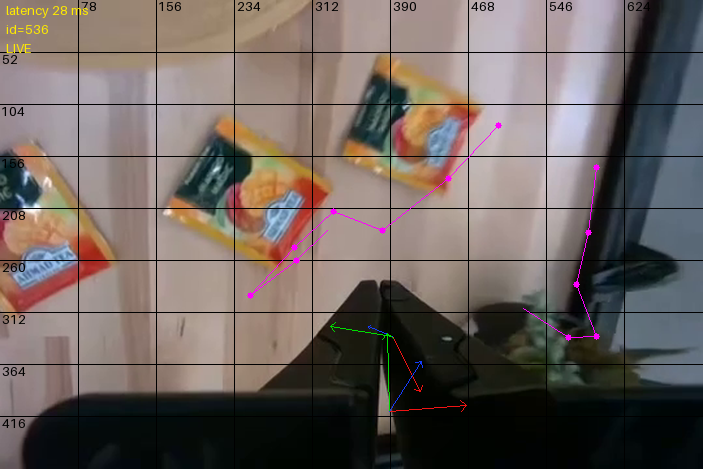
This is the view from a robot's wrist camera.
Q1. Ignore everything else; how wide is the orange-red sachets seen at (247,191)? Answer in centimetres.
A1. 7.6 cm

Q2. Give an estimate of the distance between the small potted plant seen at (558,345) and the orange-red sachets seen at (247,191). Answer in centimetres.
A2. 21.1 cm

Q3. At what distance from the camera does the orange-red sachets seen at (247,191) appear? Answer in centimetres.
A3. 24.9 cm

